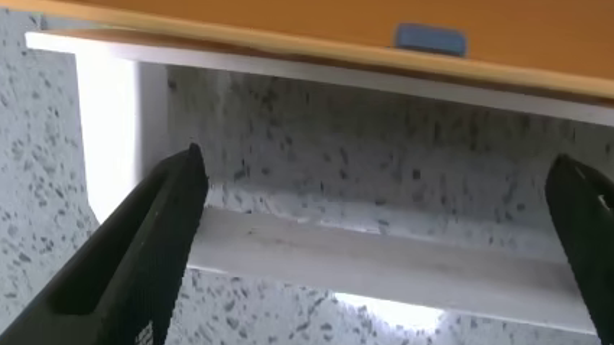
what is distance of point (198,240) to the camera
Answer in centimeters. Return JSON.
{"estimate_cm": 12.3}
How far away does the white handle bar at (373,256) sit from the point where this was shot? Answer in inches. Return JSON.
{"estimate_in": 4.6}
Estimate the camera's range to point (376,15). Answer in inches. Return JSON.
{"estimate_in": 4.8}
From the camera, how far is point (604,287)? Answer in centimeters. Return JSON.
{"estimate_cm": 8.8}
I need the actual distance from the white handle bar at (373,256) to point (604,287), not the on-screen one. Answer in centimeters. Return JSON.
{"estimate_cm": 5.2}
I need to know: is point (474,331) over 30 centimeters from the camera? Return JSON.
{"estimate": false}
